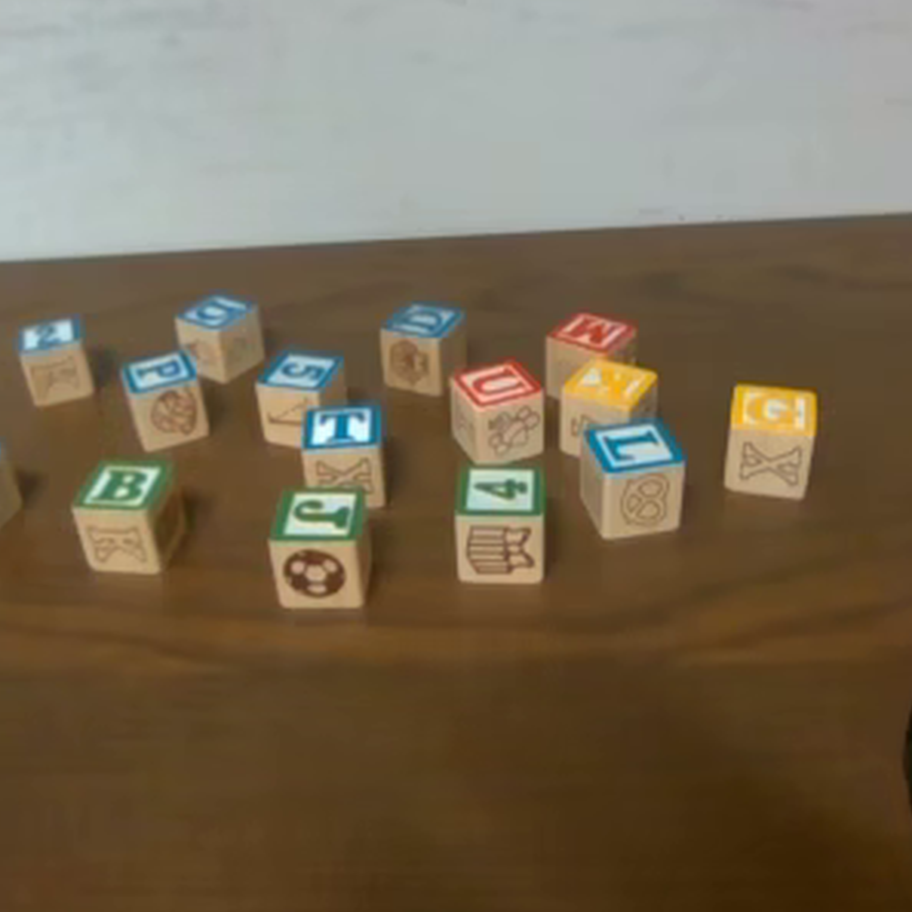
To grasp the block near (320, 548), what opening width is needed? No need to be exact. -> 3 centimeters
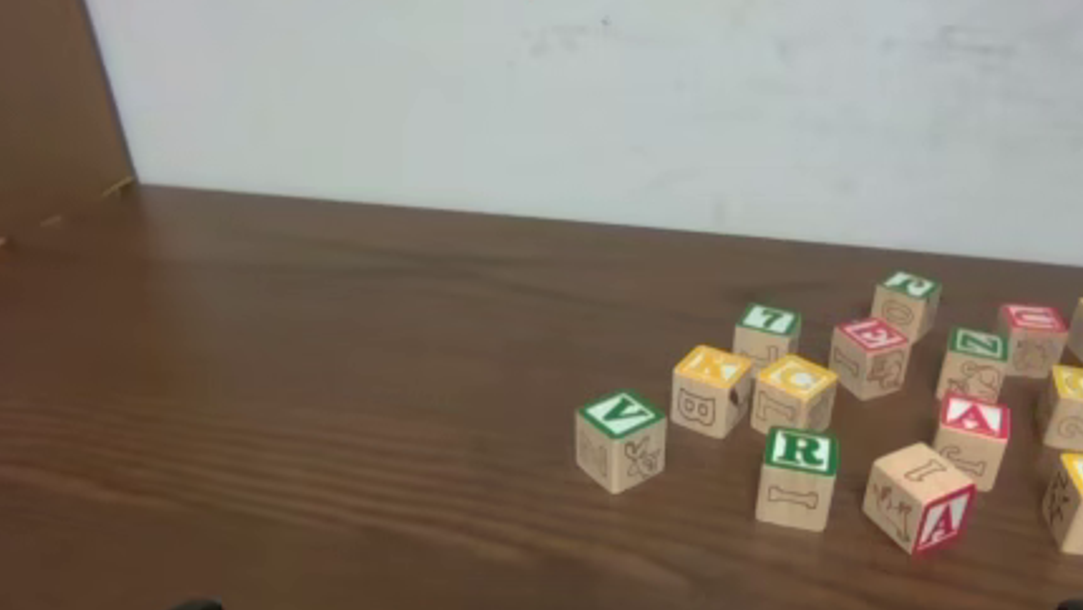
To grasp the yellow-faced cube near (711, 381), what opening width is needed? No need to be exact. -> 4 centimeters
